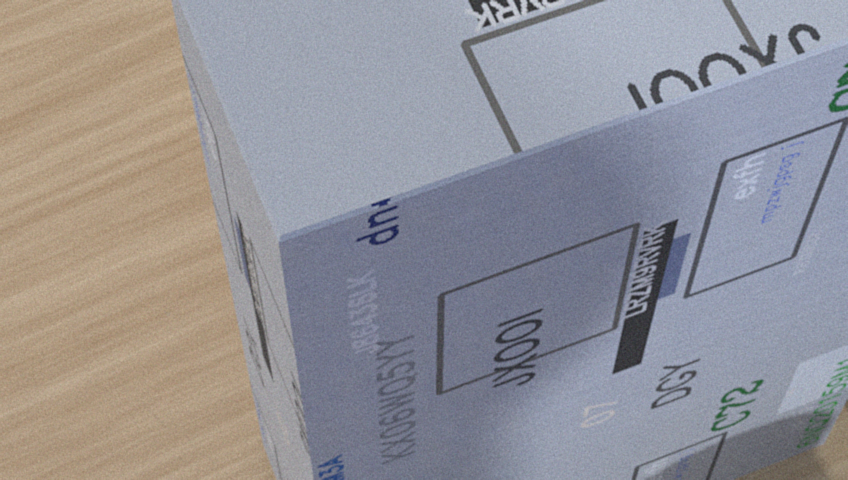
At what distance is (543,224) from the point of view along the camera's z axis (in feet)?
1.13

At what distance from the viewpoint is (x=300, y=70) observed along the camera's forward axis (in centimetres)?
32.7

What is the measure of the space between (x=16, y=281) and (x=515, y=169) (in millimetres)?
293

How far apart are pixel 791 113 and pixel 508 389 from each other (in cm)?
10.0

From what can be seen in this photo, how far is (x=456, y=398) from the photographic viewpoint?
403 mm

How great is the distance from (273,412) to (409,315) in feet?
0.37

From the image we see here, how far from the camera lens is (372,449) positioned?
1.344 ft

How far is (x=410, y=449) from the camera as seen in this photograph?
0.42 meters

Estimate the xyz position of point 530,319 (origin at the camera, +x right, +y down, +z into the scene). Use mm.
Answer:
(22, 17, 382)

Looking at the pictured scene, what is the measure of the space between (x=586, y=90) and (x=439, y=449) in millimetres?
129

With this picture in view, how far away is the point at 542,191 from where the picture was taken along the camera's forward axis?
1.094 ft

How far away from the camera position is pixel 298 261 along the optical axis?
32.0 centimetres

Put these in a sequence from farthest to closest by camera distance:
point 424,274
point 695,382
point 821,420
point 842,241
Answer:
point 821,420
point 695,382
point 842,241
point 424,274

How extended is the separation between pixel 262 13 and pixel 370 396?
0.09 metres

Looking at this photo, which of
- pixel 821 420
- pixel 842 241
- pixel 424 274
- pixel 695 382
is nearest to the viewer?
pixel 424 274

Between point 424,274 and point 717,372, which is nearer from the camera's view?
point 424,274

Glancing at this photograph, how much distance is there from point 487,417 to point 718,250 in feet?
0.23

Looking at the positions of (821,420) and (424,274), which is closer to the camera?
(424,274)

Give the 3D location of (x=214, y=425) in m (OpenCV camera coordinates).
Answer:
(-0.063, 0.056, 0.553)

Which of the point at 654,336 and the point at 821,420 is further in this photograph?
the point at 821,420

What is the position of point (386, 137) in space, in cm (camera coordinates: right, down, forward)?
(-0.7, -1.8, 32.0)

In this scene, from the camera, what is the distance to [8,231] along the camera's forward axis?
1.917ft

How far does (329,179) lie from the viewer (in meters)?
0.32
